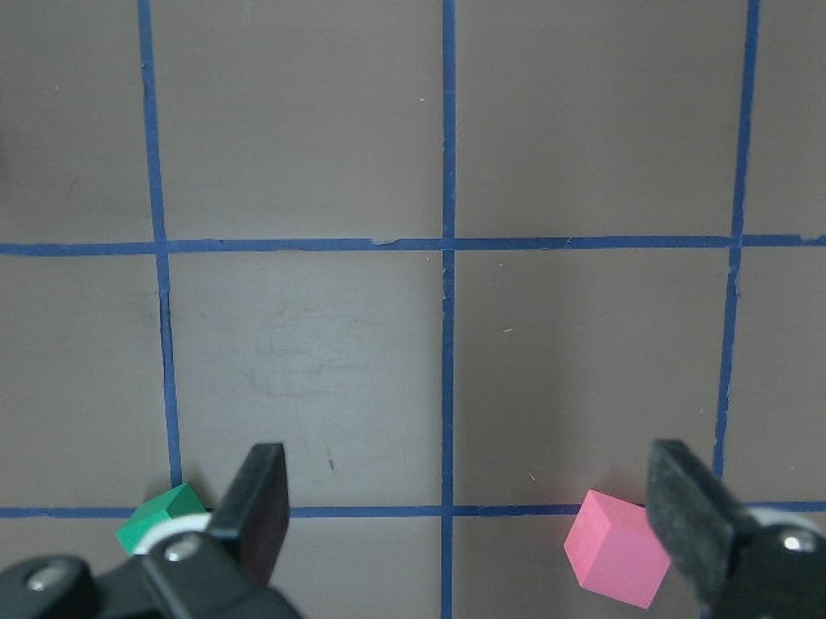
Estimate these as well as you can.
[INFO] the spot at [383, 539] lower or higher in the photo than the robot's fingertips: lower
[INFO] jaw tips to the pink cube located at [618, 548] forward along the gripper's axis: 278 mm
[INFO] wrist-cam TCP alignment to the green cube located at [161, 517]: 227 mm to the left; 193 mm down
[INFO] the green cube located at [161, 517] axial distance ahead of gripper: 285 mm
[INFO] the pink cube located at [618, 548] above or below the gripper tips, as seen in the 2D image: below
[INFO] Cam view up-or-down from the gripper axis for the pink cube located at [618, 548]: down
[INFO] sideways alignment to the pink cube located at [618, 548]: 135 mm to the right
